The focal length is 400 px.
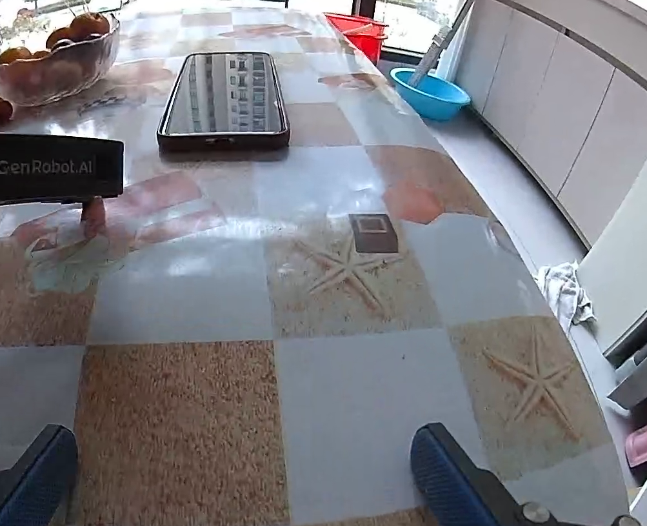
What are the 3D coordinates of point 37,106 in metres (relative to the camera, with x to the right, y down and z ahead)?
(-0.222, -0.140, 0.246)

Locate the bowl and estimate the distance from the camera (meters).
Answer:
[56,66], 0.224 meters

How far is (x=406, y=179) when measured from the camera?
214mm

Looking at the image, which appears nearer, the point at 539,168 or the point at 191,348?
the point at 191,348

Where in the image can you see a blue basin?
(430, 92)

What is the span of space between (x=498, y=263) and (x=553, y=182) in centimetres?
137.9

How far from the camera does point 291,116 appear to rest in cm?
25.0

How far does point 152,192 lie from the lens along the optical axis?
0.179 metres

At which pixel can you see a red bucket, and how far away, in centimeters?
[356,31], 139.7 centimeters

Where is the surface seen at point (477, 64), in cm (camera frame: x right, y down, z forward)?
(73.1, -90.2, 155.3)

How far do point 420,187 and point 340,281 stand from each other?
8.6 centimetres

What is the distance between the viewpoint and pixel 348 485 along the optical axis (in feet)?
0.336

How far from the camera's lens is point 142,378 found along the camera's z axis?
115mm

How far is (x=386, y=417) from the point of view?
0.120 meters

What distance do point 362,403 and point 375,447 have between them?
0.62 inches

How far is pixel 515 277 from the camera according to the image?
0.174 metres

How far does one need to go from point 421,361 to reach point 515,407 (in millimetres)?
40

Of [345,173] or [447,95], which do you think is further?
[447,95]

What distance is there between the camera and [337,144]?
9.07 inches

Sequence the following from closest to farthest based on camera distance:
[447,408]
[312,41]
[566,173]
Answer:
[447,408], [312,41], [566,173]
